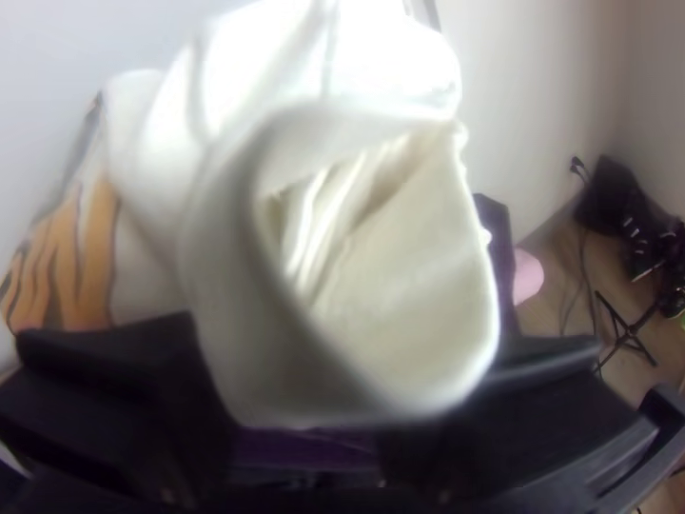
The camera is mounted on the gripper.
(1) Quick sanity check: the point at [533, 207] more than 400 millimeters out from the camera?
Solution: Yes.
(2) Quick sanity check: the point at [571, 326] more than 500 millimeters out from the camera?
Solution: Yes.
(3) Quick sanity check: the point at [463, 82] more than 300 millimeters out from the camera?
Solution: Yes.
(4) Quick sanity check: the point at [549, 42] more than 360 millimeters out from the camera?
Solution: Yes.
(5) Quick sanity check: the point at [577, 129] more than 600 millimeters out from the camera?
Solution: Yes.
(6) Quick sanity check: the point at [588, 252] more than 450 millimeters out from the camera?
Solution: Yes.
